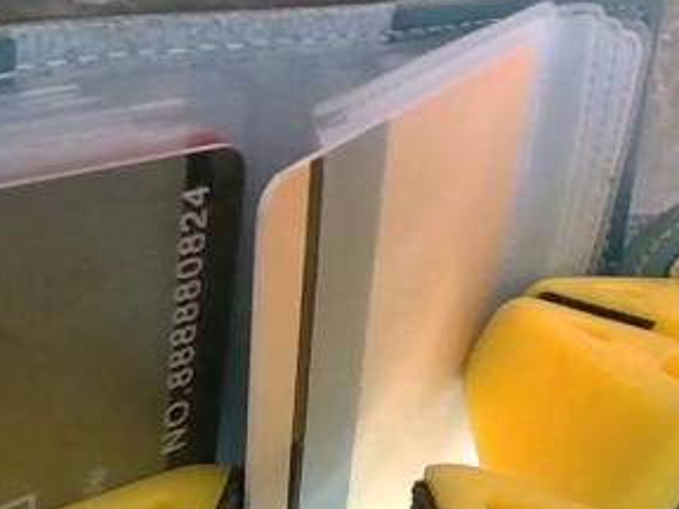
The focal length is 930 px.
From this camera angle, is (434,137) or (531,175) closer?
(434,137)

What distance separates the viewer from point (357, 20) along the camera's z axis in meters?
0.10

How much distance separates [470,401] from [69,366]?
0.07 m

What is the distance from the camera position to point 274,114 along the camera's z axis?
0.08m

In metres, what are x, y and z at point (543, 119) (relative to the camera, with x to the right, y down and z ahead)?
(0.028, -0.019, 0.129)

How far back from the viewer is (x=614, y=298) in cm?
13.2

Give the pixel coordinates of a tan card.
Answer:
(399, 279)

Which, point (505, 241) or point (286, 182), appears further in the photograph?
point (505, 241)

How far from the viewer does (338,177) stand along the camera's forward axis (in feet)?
0.27

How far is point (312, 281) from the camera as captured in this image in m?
0.09

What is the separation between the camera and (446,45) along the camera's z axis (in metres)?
0.11

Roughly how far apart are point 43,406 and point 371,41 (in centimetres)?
5.3

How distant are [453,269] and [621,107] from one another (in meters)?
0.05

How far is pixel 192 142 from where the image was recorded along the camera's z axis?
2.96 inches

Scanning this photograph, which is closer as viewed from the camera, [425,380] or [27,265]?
[27,265]

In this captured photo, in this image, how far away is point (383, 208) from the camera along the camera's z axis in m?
0.09

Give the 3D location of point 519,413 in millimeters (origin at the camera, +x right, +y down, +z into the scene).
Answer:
(23, 20, 120)
